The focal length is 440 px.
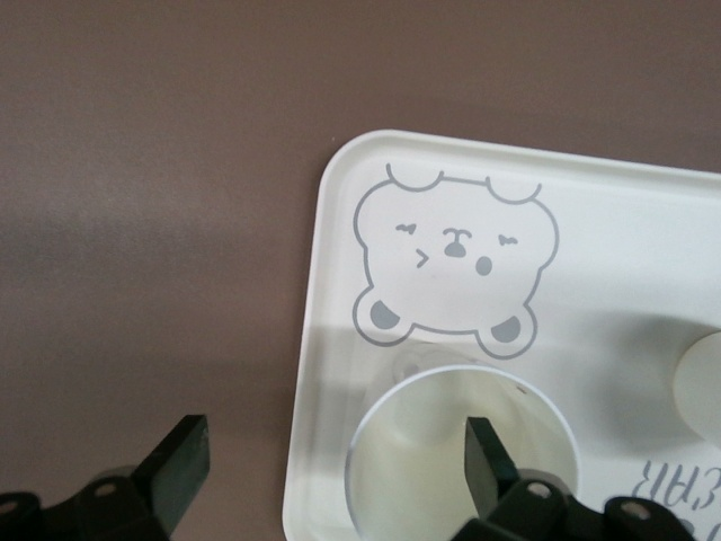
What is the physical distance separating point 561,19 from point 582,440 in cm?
21.4

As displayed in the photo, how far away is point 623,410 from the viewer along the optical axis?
224 millimetres

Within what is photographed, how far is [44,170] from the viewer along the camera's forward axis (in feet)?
0.705

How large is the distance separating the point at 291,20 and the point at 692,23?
7.93 inches

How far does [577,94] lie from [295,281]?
0.560 feet

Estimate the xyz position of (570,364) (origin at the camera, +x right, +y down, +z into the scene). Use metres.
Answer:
(0.106, 0.046, 0.222)

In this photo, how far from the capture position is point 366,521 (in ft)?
0.525

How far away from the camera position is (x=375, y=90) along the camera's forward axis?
21.7cm

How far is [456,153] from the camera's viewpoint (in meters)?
0.215

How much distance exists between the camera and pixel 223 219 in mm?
218

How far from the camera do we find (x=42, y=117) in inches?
8.42

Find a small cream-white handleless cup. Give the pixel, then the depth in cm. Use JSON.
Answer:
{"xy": [406, 452], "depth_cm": 21.1}

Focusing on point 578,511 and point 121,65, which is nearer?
point 578,511

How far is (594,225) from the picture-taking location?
21.9 cm

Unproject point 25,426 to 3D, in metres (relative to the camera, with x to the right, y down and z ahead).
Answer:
(-0.172, 0.077, 0.220)

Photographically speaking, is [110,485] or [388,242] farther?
[388,242]

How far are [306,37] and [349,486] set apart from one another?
204 mm
